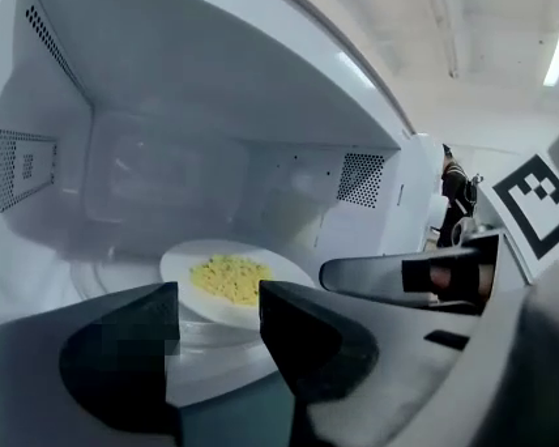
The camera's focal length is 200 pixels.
[INFO] point-to-point distance the spot at pixel x=170, y=149–the spot at pixel x=372, y=220 (cm): 30
[INFO] the spot at pixel x=332, y=276 depth (cm): 15
[INFO] camera depth of the spot at pixel x=139, y=234 (cm): 24
[INFO] closest between the spot at pixel x=170, y=149 and the spot at pixel x=400, y=174: spot at pixel x=400, y=174
[INFO] range to the spot at pixel x=264, y=213 (cm): 34
[INFO] camera-to-spot at pixel x=376, y=183 distance (cm): 21
